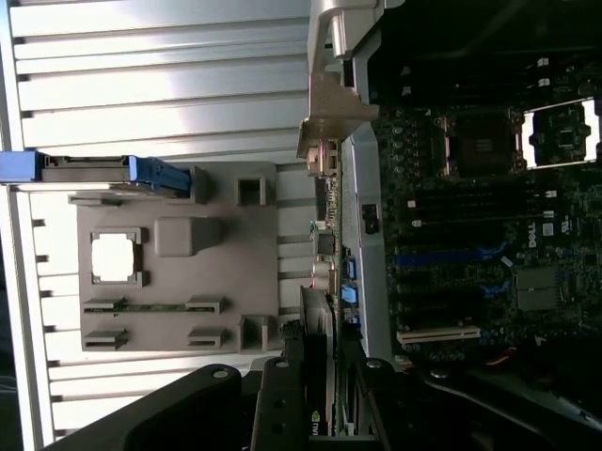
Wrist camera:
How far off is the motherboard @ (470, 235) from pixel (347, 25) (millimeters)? 256 mm
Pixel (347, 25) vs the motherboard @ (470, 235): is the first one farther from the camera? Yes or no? no
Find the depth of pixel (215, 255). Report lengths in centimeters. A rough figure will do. 41 cm
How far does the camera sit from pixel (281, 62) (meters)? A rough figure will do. 0.40 m
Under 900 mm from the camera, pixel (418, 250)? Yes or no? yes
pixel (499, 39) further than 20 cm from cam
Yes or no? yes
